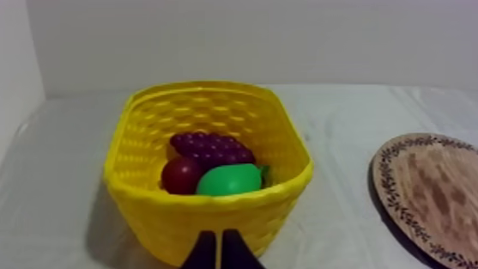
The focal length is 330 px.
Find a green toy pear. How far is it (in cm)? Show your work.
Pixel: (228, 180)
Endpoints: (198, 182), (260, 177)
Size in the image = sqrt((260 - 198)^2 + (182 - 177)^2) = 62 px
True size ≈ 7.0 cm
Depth = focal length * true size / size in the image = 330 * 7.0 / 62 = 37.3 cm
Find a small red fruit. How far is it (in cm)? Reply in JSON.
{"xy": [179, 174], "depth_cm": 38.1}
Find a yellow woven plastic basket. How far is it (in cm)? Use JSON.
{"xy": [206, 218], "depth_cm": 26.7}
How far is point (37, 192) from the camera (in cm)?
43.9
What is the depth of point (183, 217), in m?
0.264
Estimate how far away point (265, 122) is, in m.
0.419
